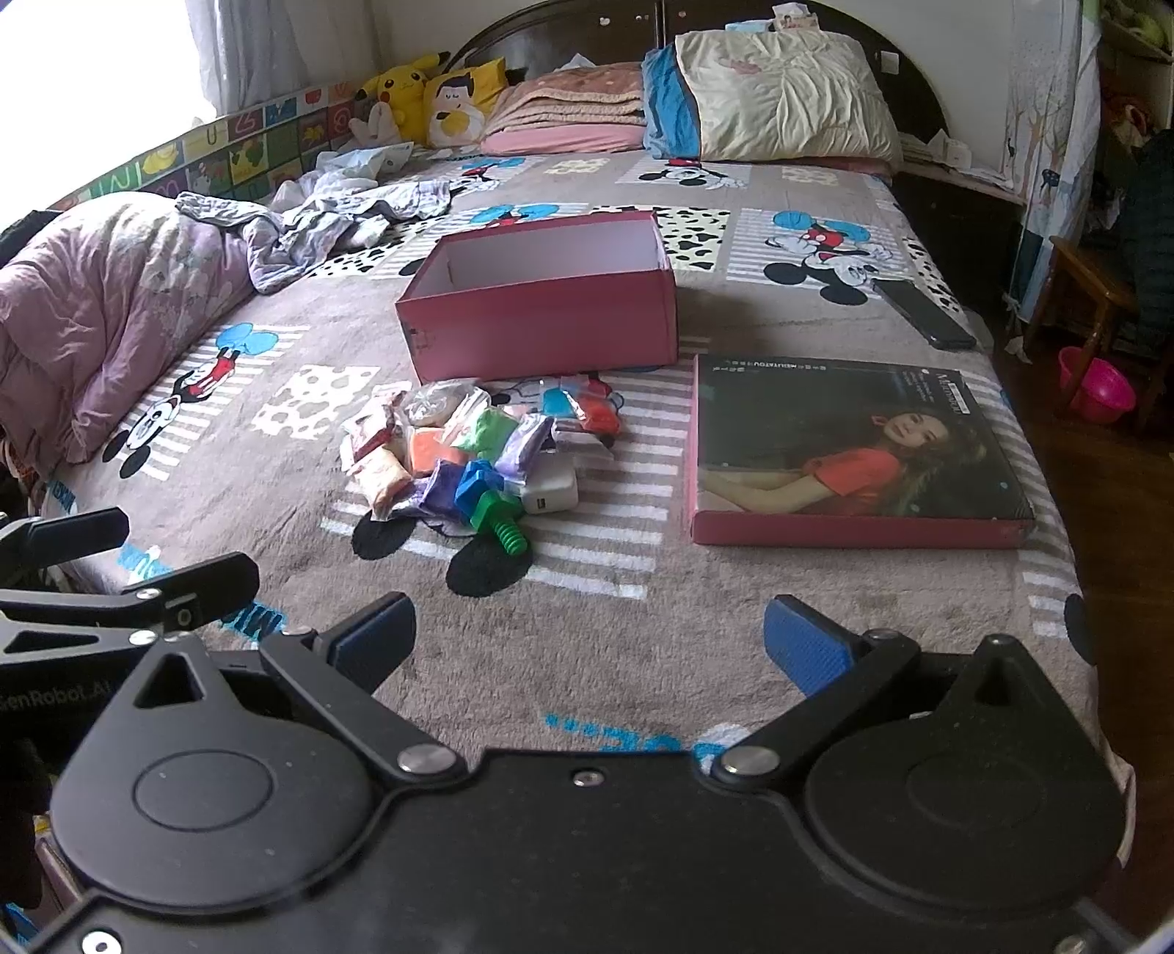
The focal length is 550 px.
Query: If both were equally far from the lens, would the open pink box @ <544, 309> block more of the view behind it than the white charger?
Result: yes
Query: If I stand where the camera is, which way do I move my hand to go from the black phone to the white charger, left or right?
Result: left
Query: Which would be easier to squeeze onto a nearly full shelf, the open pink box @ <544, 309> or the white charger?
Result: the white charger
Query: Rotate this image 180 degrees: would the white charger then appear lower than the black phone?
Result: no
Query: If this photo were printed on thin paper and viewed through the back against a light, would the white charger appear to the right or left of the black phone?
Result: right
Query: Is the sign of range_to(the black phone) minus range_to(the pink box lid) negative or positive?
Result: positive
